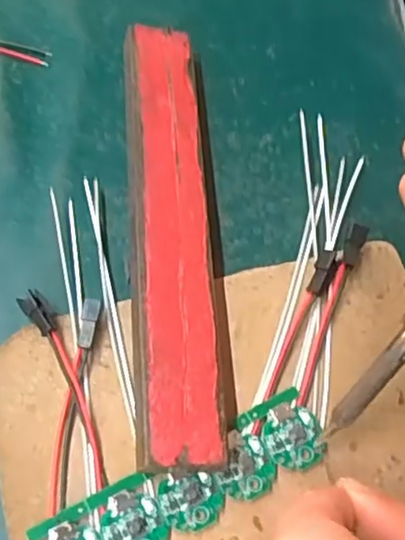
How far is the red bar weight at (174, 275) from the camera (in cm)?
25.5
